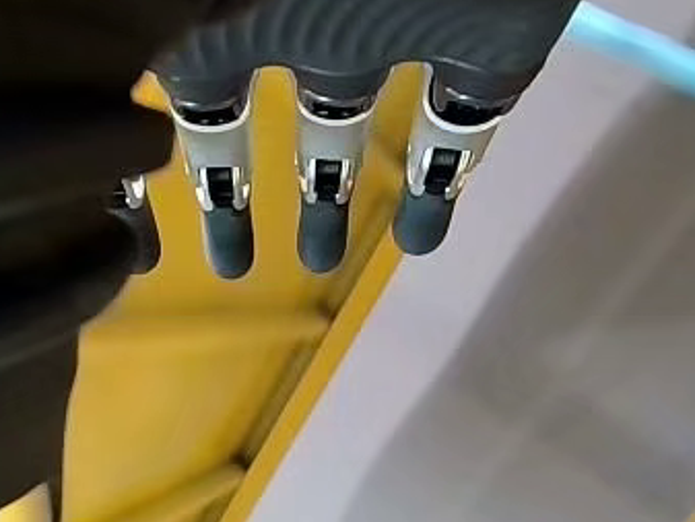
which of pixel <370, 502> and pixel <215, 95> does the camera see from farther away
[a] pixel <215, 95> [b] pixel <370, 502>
b
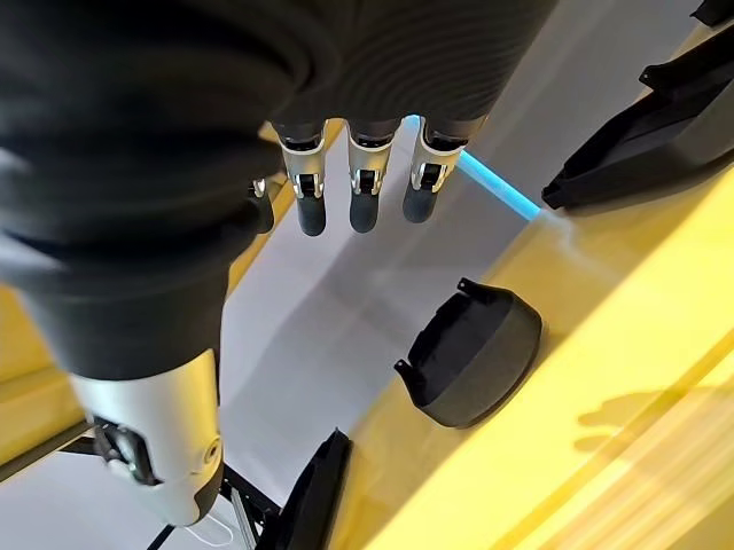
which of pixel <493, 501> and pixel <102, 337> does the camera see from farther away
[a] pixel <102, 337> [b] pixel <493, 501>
b
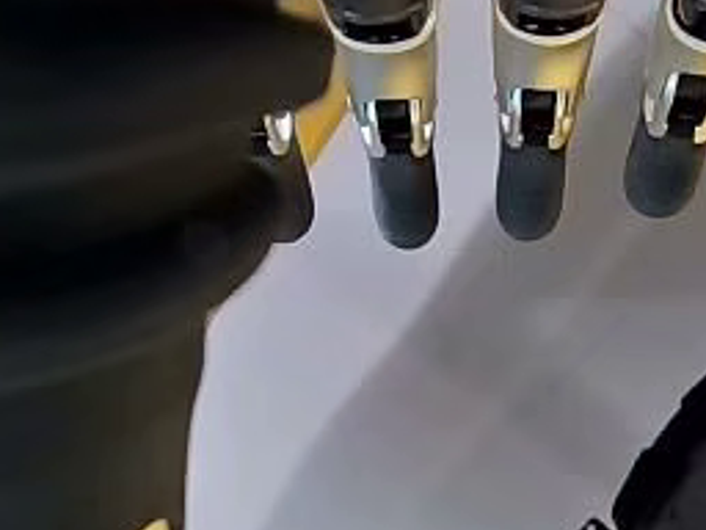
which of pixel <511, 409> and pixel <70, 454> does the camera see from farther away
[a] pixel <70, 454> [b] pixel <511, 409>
b
